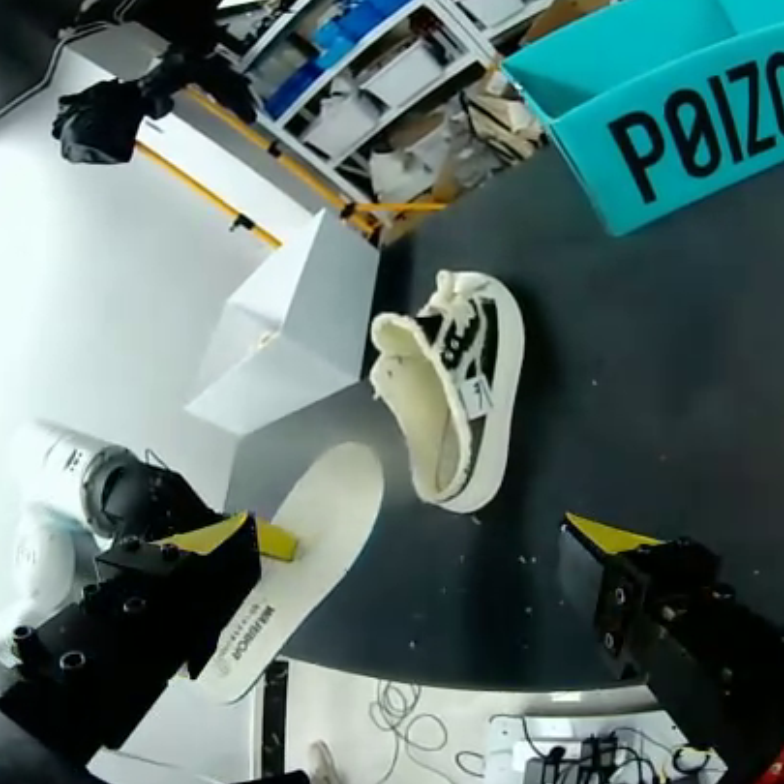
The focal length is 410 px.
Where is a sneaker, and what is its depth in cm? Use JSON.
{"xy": [444, 374], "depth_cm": 33.3}
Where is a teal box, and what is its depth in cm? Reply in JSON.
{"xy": [655, 115], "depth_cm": 25.8}
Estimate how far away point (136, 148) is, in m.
1.115
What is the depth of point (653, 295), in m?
0.327
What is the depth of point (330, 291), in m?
0.604
